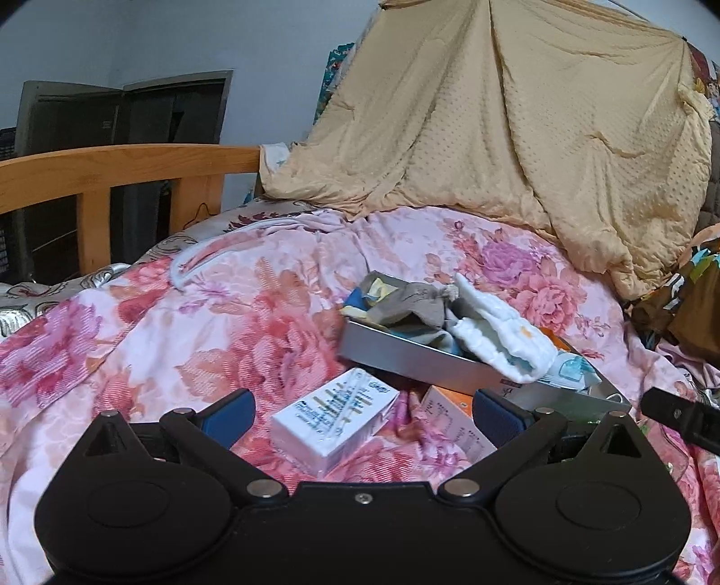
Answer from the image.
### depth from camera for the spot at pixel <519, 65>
0.773 metres

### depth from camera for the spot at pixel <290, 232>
0.488 metres

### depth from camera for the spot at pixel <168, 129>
1.400 metres

